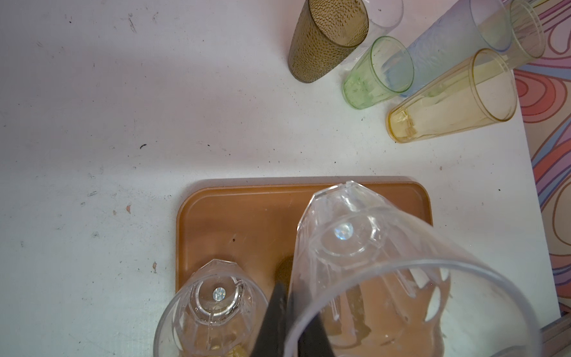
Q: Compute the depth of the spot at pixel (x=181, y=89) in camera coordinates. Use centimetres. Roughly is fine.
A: 26
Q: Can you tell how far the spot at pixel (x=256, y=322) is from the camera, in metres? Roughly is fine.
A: 0.20
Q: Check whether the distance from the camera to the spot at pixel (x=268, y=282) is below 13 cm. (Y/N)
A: N.
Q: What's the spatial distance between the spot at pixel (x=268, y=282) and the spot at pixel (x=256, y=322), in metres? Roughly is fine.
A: 0.07
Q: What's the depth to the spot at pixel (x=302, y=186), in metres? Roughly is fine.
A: 0.29
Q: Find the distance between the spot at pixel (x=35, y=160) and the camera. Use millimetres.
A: 214
